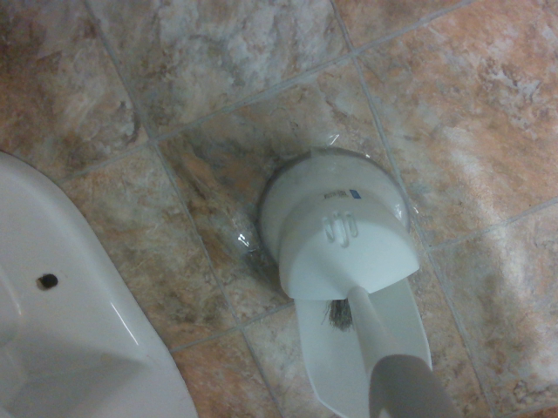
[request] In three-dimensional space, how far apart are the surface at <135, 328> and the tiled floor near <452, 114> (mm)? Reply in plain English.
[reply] A string stretched from the surface at <135, 328> to the tiled floor near <452, 114> would measure 354 millimeters.
